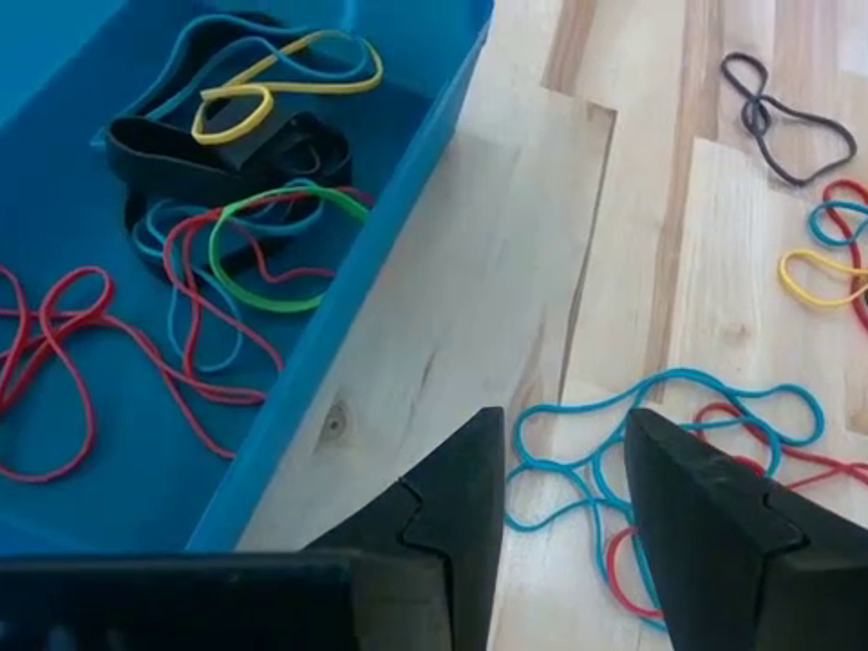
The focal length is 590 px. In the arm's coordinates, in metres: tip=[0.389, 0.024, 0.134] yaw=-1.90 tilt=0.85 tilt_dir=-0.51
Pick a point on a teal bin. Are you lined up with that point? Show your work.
Teal bin: at (49, 62)
Spot straight below the gripper: (478, 535)
Gap right in the image ≈ -0.197 m
Gap up in the image ≈ 0.188 m
Image right, in the arm's axes = (cos(yaw), sin(yaw)) = (cos(-1.90), sin(-1.90)) = (-0.323, -0.946)
Image up, in the arm's axes = (-sin(yaw), cos(yaw)) = (0.946, -0.323)
Move = gap right × image right + gap up × image up = -0.197 × (-0.323, -0.946) + 0.188 × (0.946, -0.323) = (0.241, 0.126) m
Goal = tip + move = (0.389, 0.024) + (0.241, 0.126) = (0.630, 0.150) m
Distance to move = √(0.241² + 0.126²) = 0.272 m
Lined up (within 0.02 m)? 0.272 ≥ 0.02, so no
